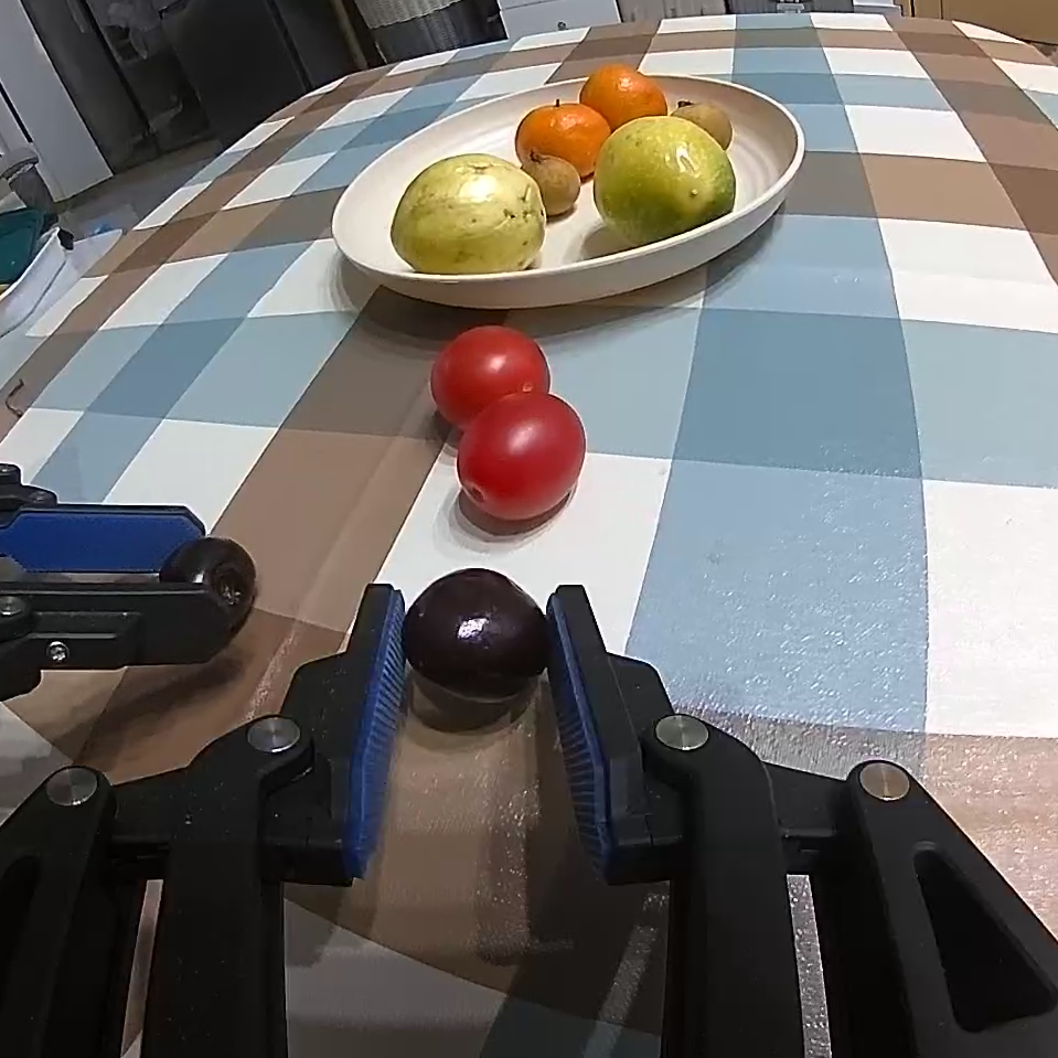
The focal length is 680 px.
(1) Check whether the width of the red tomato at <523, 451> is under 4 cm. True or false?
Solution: true
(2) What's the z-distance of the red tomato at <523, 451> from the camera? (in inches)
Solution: It's roughly 6.0 in from the lens.
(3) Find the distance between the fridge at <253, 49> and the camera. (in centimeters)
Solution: About 195.9 cm from the camera.
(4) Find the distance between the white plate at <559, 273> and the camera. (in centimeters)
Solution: Depth: 19.3 cm.
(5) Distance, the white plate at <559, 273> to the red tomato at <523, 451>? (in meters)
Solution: My estimate is 0.067 m.
